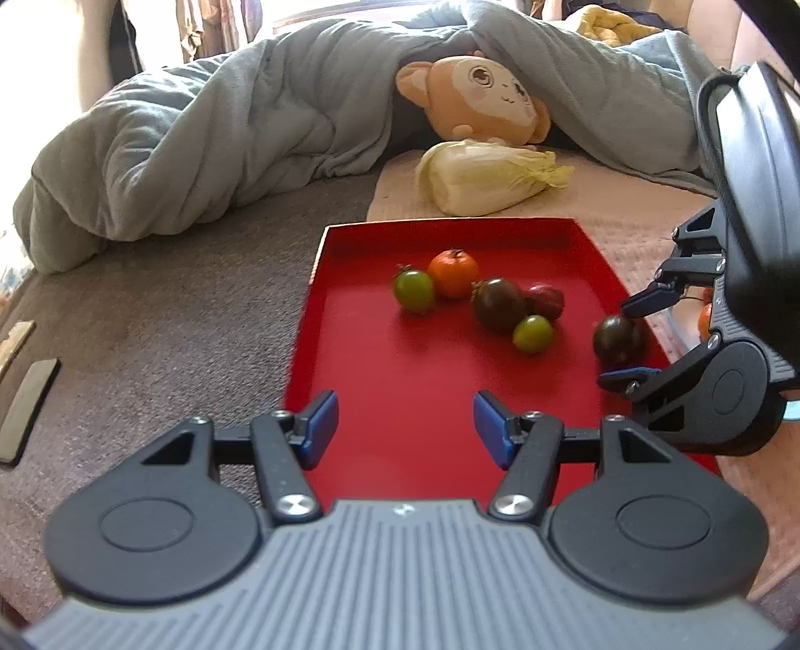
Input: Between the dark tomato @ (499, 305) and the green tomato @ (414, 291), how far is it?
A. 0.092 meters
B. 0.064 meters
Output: B
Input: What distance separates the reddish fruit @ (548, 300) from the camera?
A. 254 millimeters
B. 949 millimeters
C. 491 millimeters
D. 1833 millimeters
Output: A
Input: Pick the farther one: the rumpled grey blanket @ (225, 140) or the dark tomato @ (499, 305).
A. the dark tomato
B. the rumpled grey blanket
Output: B
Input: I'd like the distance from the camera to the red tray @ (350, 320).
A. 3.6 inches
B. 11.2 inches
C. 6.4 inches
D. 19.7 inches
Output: B
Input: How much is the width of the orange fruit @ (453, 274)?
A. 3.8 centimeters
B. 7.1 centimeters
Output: A
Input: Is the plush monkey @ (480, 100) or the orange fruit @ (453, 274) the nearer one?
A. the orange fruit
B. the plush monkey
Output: A
